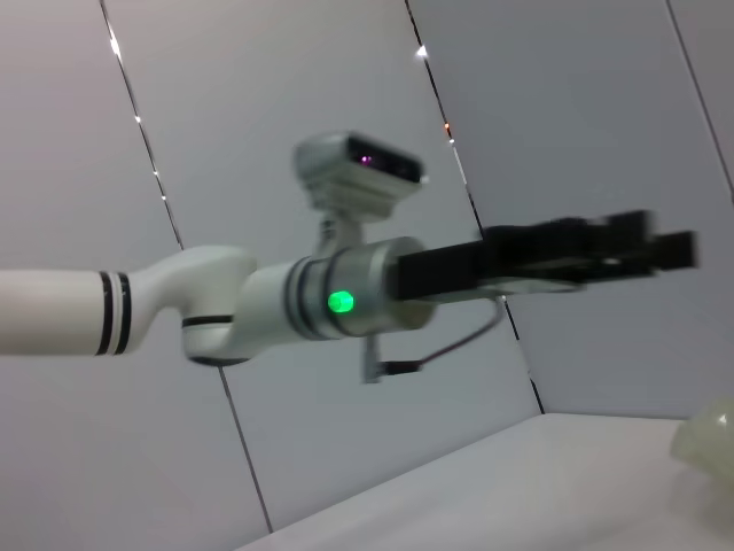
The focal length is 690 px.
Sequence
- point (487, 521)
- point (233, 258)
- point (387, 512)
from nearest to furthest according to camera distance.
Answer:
1. point (233, 258)
2. point (487, 521)
3. point (387, 512)

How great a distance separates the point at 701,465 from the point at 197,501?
554 millimetres

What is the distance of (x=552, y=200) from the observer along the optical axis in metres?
0.820

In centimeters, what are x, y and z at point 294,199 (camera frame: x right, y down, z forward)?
(-10.4, -10.1, 89.9)

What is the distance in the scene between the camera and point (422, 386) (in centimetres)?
92.4

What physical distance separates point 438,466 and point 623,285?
319 millimetres

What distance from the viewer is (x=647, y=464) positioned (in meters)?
0.647

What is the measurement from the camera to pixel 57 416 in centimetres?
77.9

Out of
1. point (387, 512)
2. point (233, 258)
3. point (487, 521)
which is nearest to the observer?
point (233, 258)

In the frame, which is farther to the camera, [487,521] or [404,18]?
[404,18]

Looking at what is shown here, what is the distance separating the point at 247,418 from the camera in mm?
847

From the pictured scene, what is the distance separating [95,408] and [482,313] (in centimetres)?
50.5

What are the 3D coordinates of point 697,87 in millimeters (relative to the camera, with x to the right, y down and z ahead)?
(278, -163, 603)

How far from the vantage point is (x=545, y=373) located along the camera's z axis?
37.12 inches

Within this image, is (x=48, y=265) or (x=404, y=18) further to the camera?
(x=404, y=18)

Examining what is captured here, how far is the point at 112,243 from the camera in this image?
0.818m

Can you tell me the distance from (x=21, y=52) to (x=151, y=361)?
0.389 m

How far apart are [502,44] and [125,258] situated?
51.0 centimetres

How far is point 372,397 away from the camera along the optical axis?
0.900m

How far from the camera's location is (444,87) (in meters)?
0.959

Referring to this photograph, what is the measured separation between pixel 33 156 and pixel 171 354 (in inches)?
10.79

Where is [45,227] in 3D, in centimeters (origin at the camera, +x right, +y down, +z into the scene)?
(-37.3, -5.6, 79.5)

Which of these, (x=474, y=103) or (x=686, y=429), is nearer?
(x=686, y=429)
